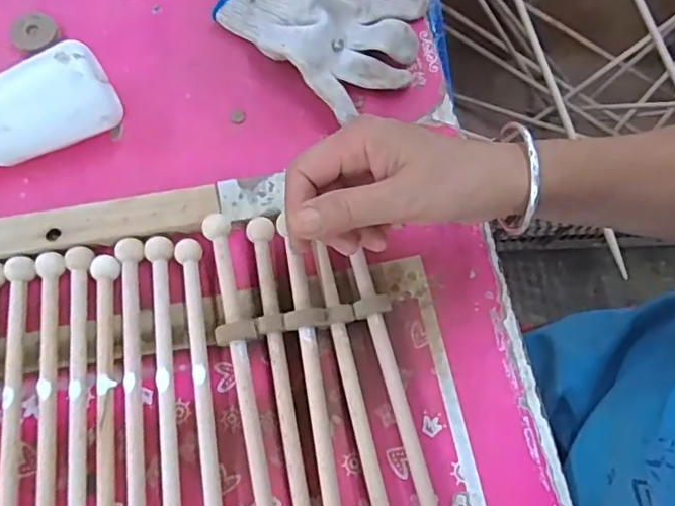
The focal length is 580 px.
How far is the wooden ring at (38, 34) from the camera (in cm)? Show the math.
Edge pixels: (9, 34), (60, 34)
Actual size ≈ 4.0 cm
Size in the image = 60 - 9 = 51 px
Distance = focal length × actual size / size in the image = 580 × 4.0 / 51 = 45.5 cm
